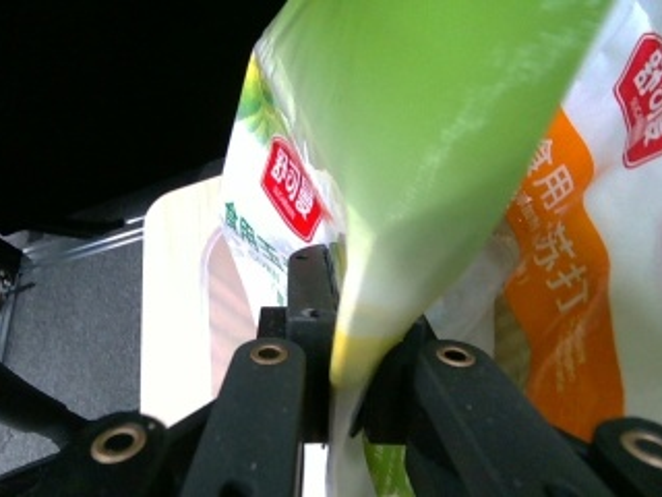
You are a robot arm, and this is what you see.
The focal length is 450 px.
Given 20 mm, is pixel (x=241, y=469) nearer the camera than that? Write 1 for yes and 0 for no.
0

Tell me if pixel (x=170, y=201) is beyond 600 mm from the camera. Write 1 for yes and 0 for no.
0

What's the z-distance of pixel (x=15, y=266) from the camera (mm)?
1175 mm

